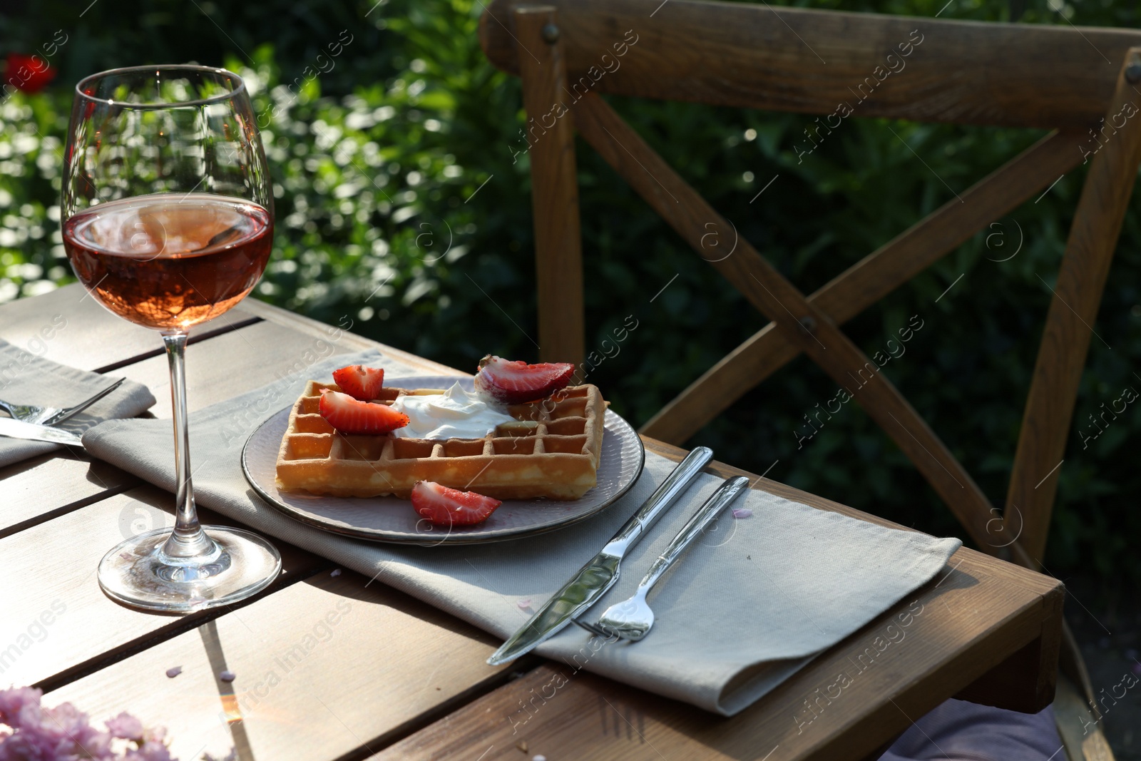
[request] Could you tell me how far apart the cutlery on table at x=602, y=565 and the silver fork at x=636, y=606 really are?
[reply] Somewhere around 4.0 centimeters.
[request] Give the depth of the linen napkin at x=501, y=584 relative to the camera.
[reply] Somewhere near 82.8 centimeters.
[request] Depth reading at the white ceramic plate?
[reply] It's 87.3 centimeters away.
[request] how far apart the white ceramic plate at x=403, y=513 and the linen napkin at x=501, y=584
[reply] 7.4 centimeters or so.
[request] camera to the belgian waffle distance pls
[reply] 87.6 centimeters.
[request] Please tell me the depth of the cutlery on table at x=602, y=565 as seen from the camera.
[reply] Maybe 83.4 centimeters.
